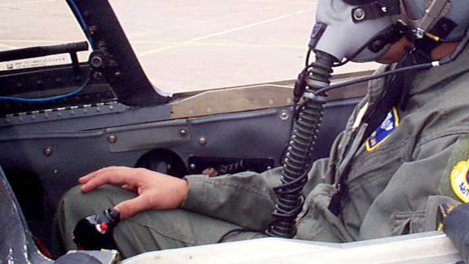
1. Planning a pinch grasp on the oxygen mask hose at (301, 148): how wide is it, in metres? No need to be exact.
~0.04 metres
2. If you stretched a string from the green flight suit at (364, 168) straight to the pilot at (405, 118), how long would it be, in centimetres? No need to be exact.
~10 centimetres
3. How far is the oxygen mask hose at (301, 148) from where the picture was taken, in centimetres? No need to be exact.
~142 centimetres
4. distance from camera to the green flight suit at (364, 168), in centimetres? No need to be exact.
~138 centimetres
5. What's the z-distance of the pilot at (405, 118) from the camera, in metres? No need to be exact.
~1.35 metres
